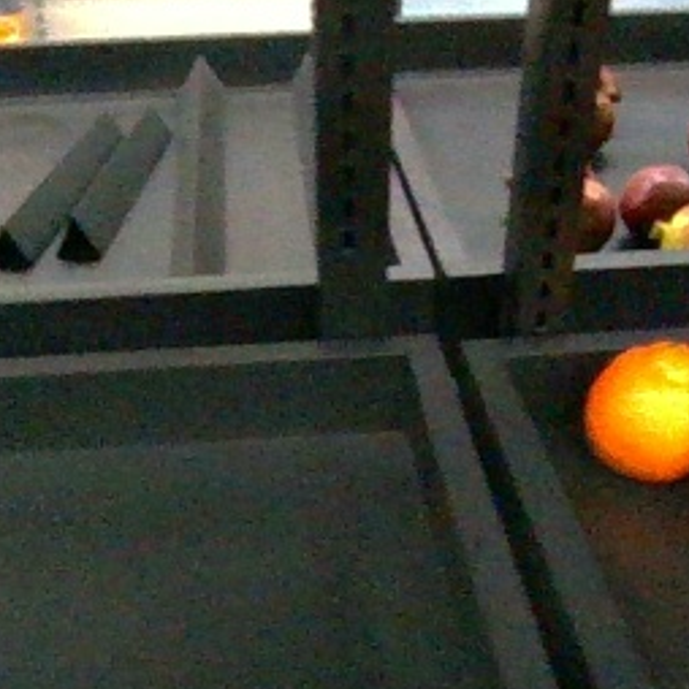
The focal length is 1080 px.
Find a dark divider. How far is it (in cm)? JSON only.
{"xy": [560, 606], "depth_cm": 60.3}
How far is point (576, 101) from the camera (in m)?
0.721
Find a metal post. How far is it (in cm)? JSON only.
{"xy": [359, 63], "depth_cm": 71.7}
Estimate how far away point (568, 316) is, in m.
0.830
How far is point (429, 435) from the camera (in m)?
0.752
